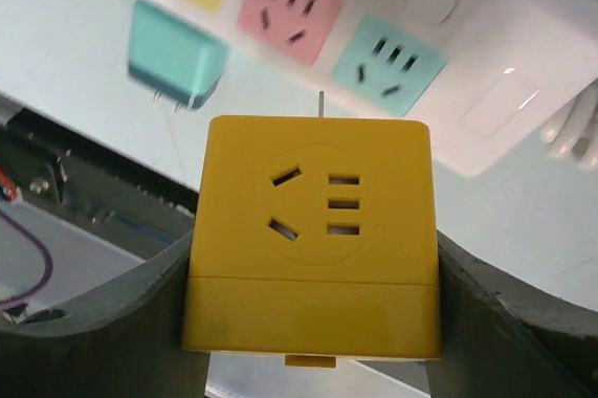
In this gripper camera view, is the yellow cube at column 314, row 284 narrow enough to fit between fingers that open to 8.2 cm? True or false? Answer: true
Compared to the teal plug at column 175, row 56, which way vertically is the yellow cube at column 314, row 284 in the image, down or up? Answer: down
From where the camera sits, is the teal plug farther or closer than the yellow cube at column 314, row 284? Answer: farther
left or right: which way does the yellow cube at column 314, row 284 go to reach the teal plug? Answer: left
